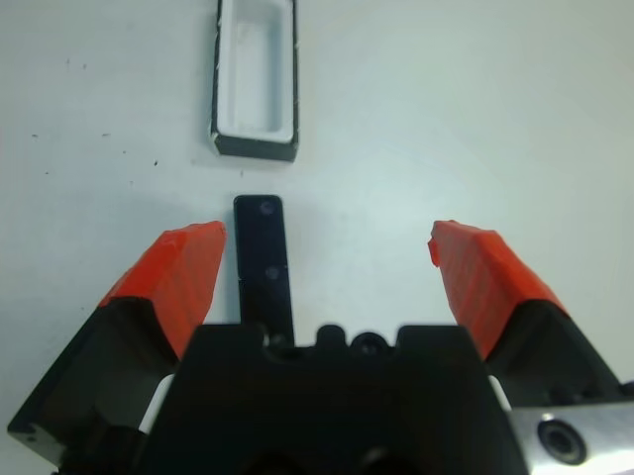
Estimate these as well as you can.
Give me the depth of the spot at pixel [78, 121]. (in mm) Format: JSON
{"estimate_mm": 165}

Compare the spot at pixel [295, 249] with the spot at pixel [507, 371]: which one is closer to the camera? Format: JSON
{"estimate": "spot at pixel [507, 371]"}

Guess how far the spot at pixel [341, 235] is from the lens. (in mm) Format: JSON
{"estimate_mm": 192}

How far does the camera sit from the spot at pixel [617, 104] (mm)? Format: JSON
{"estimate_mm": 276}

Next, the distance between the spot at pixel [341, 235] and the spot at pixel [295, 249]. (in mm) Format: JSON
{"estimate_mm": 32}

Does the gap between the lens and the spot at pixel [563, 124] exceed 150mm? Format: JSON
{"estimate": true}

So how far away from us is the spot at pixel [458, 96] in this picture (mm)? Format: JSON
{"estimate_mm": 232}

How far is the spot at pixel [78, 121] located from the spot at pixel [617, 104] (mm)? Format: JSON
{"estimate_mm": 443}

